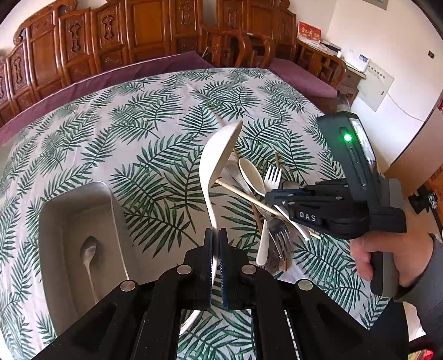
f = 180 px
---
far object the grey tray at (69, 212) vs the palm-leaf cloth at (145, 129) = The palm-leaf cloth.
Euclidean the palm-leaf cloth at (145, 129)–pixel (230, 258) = 0.315 m.
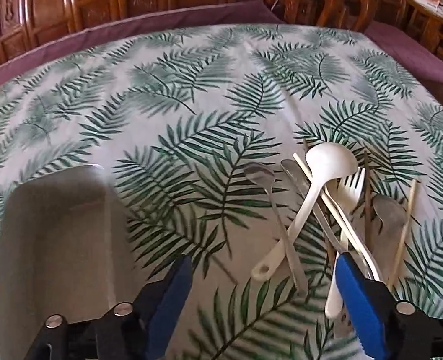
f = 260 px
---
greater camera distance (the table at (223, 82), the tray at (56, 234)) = The table.
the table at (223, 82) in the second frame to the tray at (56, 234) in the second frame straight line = 0.291 m.
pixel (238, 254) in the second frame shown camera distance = 0.210 m.
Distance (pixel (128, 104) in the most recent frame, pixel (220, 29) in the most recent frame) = 0.296 m.
